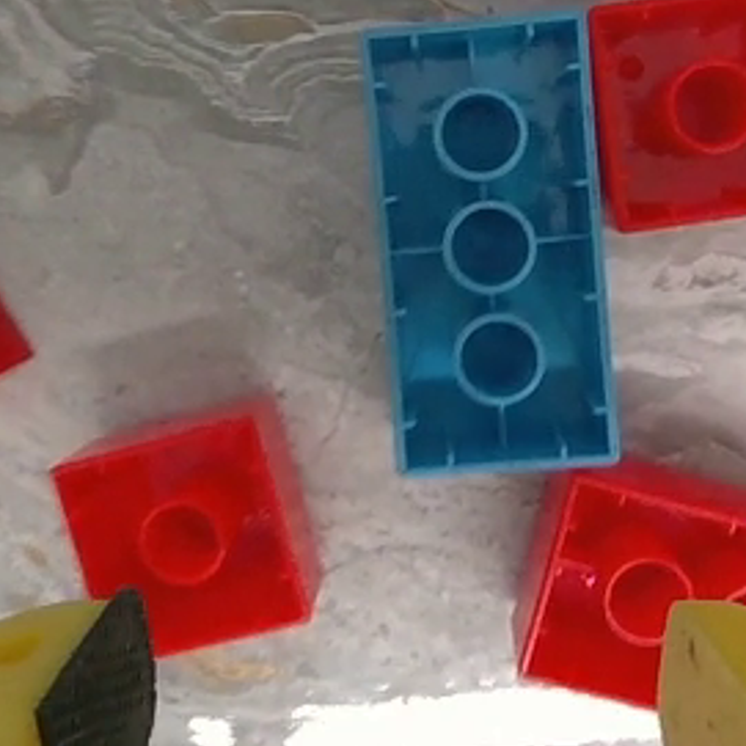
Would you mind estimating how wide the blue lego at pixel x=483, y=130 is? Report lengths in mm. 31
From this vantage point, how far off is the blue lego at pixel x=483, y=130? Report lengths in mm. 154
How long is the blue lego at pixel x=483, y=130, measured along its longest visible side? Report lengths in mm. 63
